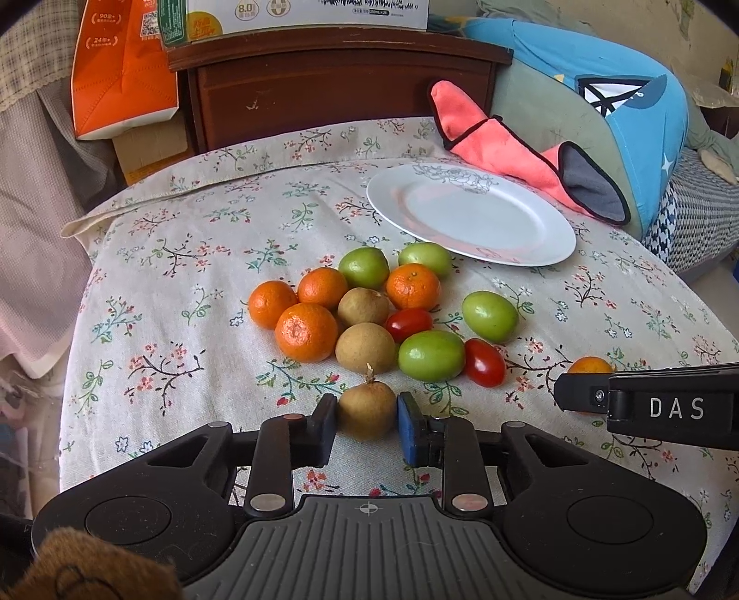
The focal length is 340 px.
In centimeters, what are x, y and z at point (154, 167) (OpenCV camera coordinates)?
(-35.6, -24.9, 44.4)

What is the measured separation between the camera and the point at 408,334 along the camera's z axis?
191 mm

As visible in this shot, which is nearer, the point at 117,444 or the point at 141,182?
the point at 117,444

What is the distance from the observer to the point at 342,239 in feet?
0.880

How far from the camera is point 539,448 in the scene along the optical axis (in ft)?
0.271

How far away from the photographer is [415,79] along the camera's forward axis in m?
0.400

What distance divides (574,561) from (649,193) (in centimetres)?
45.0

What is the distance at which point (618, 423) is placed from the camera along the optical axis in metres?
0.087

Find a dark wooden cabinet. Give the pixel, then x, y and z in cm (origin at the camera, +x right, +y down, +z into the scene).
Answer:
(332,87), at (-4.9, -29.7, 36.9)

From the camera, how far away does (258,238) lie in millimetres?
273

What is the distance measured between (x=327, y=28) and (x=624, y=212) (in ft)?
1.396

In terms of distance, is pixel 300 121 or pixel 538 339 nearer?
pixel 538 339

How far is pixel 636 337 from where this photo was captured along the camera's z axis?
0.699 feet

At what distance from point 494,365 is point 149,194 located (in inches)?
15.34

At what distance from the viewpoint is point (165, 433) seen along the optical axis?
0.151m

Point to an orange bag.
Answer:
(123,69)

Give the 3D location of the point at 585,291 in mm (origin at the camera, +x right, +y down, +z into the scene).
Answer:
(175, -22, 242)

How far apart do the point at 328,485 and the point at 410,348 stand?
78 millimetres

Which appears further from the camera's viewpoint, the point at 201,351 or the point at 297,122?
the point at 297,122

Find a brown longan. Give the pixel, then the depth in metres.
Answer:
(366, 409), 0.147 metres
